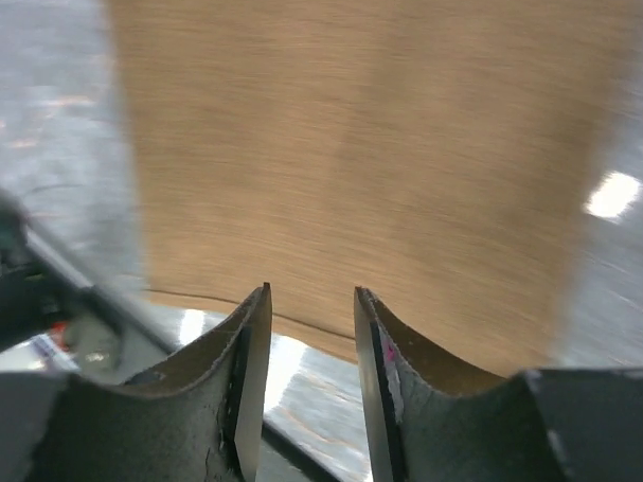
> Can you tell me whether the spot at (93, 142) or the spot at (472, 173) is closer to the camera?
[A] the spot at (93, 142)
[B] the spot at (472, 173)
B
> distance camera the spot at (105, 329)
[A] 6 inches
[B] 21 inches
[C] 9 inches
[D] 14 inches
D
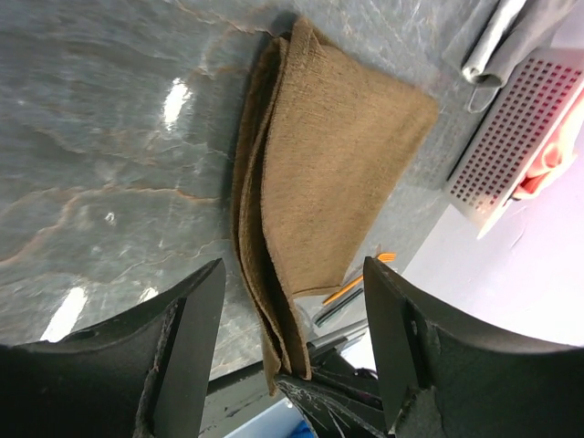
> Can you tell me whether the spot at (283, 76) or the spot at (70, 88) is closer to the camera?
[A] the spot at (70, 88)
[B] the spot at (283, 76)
A
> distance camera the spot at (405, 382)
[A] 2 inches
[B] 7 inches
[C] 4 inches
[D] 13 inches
C
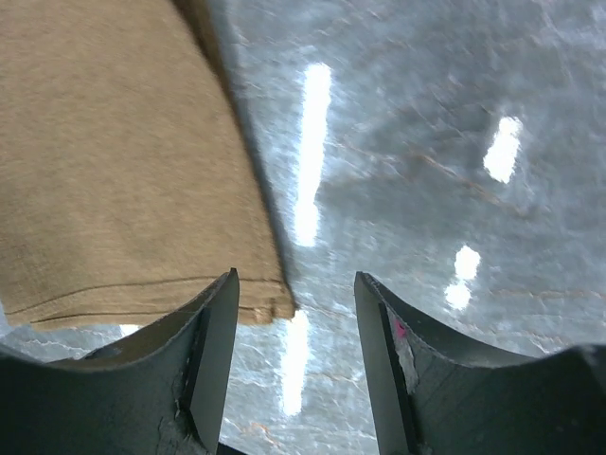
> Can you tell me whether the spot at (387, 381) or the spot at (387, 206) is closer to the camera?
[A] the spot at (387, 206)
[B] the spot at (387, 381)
B
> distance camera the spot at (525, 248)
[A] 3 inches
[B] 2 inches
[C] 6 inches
C
